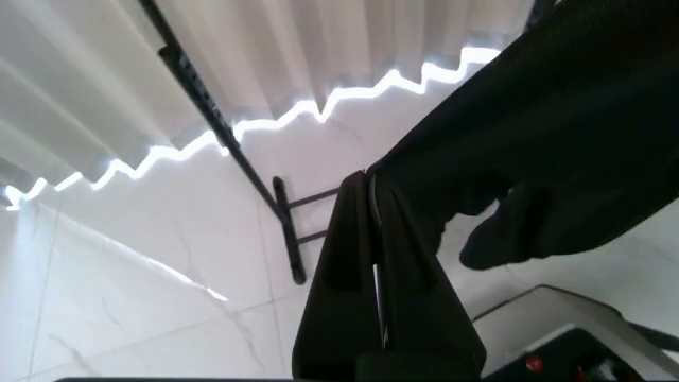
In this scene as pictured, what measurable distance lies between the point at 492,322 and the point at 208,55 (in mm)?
1119

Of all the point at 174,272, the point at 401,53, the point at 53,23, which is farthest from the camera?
the point at 401,53

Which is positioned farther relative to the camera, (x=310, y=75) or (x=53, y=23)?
(x=310, y=75)

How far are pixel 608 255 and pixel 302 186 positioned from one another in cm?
97.8

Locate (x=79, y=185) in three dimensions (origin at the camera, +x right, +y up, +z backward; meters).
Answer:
(-0.997, 0.029, -1.329)

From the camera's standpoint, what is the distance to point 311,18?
1124 mm

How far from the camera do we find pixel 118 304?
1086 mm

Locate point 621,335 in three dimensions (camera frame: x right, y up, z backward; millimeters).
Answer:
(598, -299, -704)

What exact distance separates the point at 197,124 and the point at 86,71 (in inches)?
14.89

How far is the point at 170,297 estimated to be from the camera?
107.9 cm

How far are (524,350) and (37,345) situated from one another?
4.466 ft

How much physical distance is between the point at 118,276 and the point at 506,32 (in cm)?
167.8

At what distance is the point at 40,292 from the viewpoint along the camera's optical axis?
1133 mm

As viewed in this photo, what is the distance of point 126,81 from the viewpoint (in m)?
1.092

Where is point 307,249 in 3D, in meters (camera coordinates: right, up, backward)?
(-0.090, -0.186, -1.117)

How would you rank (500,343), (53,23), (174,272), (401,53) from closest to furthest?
(500,343), (53,23), (174,272), (401,53)

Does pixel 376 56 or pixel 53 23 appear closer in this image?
pixel 53 23

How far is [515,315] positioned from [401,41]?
999 millimetres

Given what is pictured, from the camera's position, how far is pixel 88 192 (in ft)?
4.274

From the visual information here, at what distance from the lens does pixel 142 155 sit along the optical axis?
4.382ft

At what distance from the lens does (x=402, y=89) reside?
139.7cm

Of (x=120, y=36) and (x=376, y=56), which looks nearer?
(x=120, y=36)

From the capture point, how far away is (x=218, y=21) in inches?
40.80
